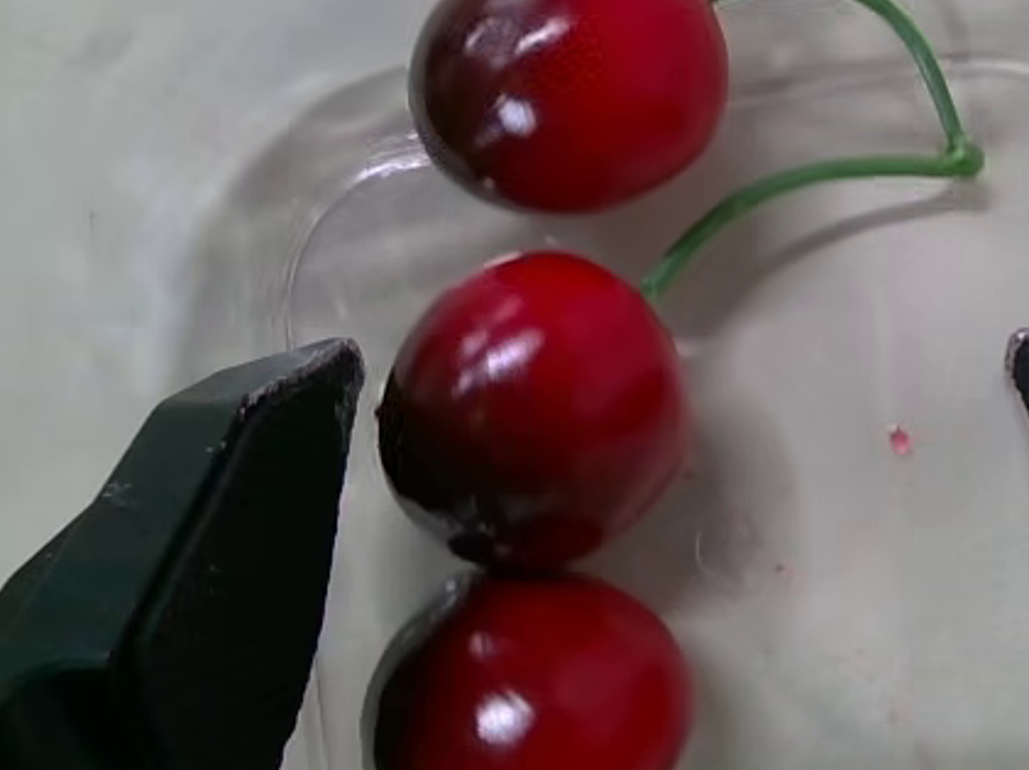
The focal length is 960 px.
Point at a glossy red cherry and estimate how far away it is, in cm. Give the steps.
Position in the image: (570, 62)
Opposite edges: (411, 72), (727, 72)
Apparent size = 727 - 411 = 316 px
Actual size ~ 3.2 cm
Distance from the camera = focal length * actual size / apparent size = 960 * 3.2 / 316 = 9.7 cm
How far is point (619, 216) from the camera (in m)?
0.109
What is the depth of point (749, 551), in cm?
10.1
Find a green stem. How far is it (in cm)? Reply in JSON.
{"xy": [961, 160], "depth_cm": 10.4}
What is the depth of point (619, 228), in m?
0.109
